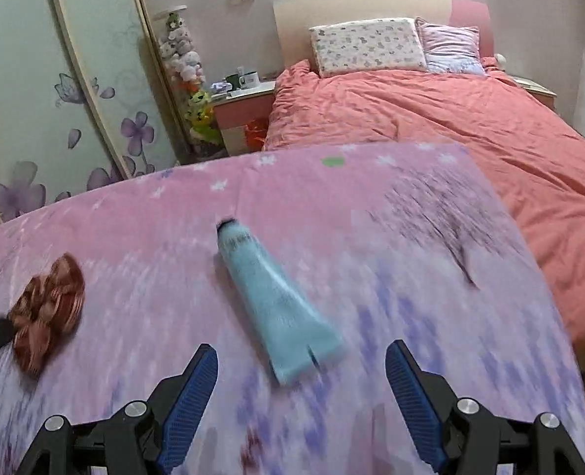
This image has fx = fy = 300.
Q1. Can you tell if pixel (117,118) is more than 2700mm away from the camera? Format: JSON
A1. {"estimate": false}

Q2. So how far away from us is the light blue tube at (274,300) in this picture, in millimetres? Format: JSON
A2. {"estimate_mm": 152}

Q3. In the actual world, pixel (472,305) is how far from pixel (412,269), in millimetres? Format: JSON
A3. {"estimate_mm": 42}

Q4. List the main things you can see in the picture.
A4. Table, pale blue tube, brown crinkled item, bed, pillows, curtains, nightstand, black gripper fingers

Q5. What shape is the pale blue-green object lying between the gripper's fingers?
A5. It is long and narrow at the capped end, widening to a flat, squared-off end.

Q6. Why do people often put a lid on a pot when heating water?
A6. The lid keeps heat and steam in, so the water boils sooner.

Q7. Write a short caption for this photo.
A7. Robot gripper over a bedroom table

Q8. What's the distance between the light blue tube at (274,300) and pixel (482,250), in millimetres? Format: JSON
A8. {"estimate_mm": 135}

